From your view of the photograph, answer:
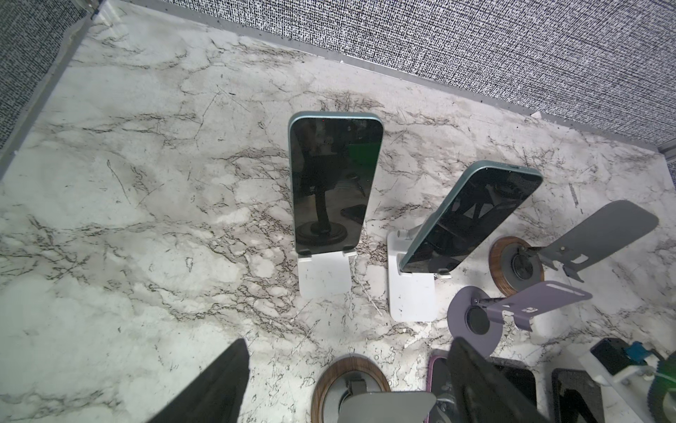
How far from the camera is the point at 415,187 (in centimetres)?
36.4

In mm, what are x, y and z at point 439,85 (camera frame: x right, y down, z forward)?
(172, -223, 433)

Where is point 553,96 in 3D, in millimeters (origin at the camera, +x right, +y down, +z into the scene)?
(415, -223, 471)

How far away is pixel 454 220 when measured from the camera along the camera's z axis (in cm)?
21.1

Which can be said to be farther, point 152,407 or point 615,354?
point 615,354

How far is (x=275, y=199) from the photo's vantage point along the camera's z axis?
0.315 metres

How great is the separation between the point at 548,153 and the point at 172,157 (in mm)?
621

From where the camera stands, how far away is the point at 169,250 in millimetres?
272

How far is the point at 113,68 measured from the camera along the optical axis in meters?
0.318

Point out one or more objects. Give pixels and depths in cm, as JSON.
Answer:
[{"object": "phone", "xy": [335, 183], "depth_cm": 19.8}, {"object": "white stand", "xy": [324, 274], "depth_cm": 29.5}]

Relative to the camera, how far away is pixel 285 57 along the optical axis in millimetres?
382

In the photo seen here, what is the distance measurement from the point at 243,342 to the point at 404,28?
47.6cm

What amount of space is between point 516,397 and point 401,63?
49.4cm

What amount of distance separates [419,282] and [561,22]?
1.432 feet

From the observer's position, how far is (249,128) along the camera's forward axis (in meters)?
0.335

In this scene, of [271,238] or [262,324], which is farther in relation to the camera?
[271,238]

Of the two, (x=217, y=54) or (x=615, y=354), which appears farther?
(x=217, y=54)

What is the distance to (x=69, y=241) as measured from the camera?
25.4 cm
